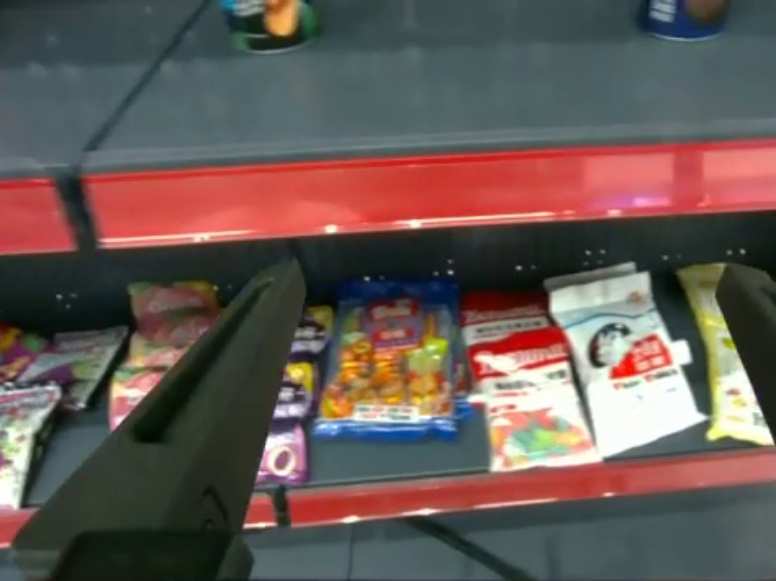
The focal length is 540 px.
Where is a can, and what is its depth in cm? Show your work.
Location: (275, 31)
Opposite edges: (228, 26), (318, 26)
Apparent span = 318 - 228 = 90 px
True span ≈ 6.4 cm
Distance from the camera = focal length * true span / apparent span = 540 * 6.4 / 90 = 38.4 cm
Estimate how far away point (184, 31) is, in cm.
43.7
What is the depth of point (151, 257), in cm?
72.7
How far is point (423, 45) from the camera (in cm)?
40.7
